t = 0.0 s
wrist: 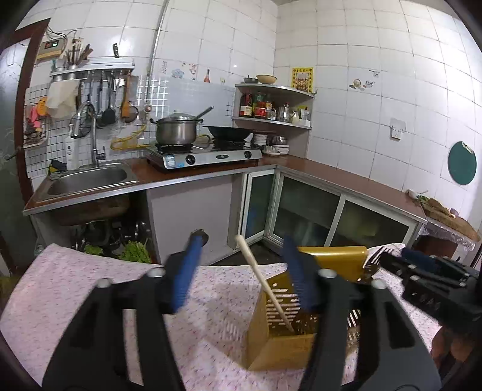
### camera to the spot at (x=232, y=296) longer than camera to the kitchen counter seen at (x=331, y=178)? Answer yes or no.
no

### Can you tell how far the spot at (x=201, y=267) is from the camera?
35 centimetres

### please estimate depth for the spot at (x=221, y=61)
132 centimetres

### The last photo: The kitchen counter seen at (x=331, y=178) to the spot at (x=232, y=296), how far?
111 centimetres

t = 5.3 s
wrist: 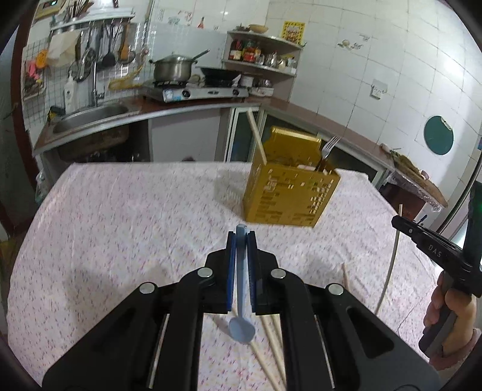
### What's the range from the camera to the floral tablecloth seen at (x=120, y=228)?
27 centimetres

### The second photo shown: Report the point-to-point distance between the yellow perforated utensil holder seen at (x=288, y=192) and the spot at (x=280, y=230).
8 centimetres

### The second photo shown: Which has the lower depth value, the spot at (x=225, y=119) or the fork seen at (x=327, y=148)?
the fork seen at (x=327, y=148)

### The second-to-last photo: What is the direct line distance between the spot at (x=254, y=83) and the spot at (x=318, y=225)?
126 centimetres

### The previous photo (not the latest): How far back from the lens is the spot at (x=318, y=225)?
120 centimetres

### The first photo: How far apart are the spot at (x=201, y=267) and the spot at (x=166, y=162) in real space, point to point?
62 centimetres

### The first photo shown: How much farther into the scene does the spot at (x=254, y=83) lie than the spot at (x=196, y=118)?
51 centimetres

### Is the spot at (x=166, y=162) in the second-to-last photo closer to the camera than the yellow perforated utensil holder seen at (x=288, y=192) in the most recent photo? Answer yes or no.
no

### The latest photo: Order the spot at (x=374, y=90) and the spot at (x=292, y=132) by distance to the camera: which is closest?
the spot at (x=292, y=132)

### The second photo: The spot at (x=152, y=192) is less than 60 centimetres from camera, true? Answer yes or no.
yes

